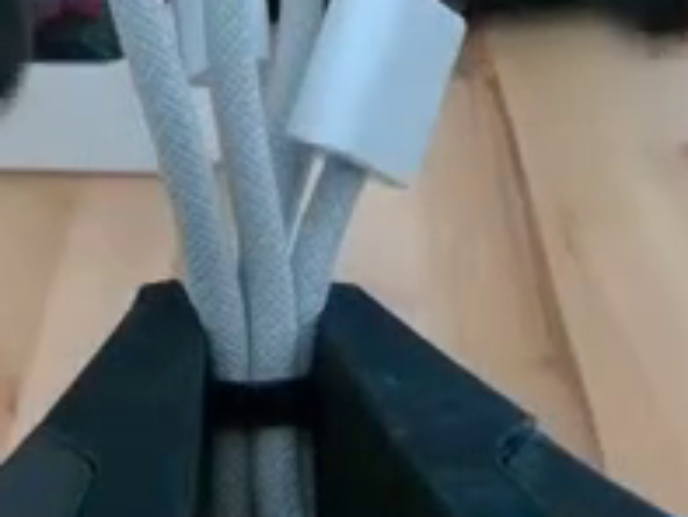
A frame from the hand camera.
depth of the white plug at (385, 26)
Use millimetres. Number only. 105
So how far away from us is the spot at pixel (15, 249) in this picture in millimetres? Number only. 441
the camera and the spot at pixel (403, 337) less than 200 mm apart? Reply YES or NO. YES
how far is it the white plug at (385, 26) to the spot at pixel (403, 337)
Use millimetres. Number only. 29
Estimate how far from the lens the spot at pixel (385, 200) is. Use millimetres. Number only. 460
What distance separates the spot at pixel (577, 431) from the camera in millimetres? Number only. 365
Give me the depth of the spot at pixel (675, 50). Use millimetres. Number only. 547
